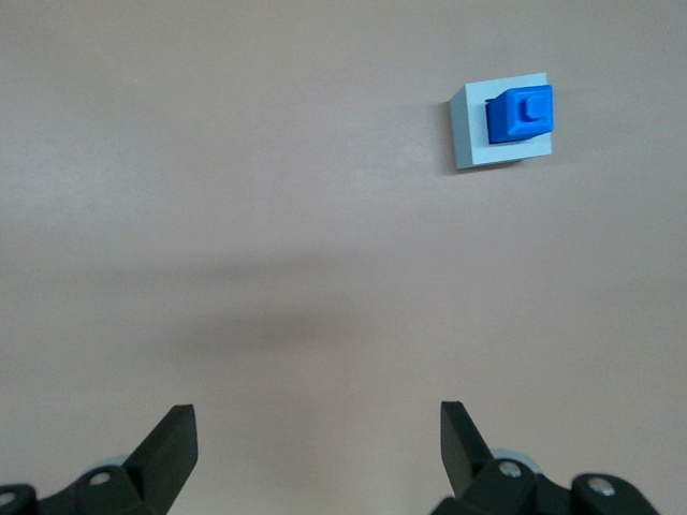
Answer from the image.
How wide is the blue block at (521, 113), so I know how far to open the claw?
6.7 centimeters
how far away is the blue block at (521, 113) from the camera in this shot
41.4 centimeters
